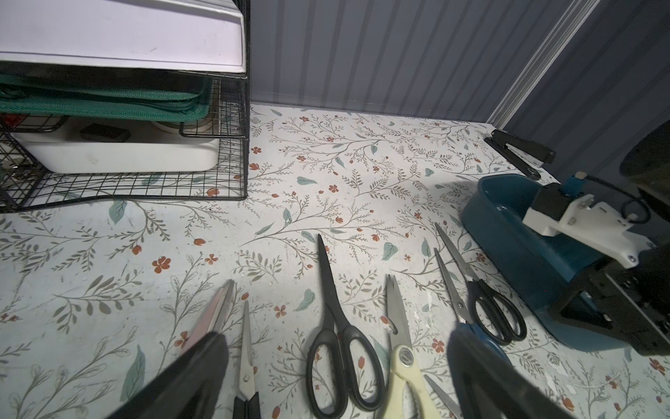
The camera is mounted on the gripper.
storage box visible	Yes
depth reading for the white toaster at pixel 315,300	No white toaster in this image
the spot at pixel 336,265 ↔ the spot at pixel 202,124 distance	216 millimeters
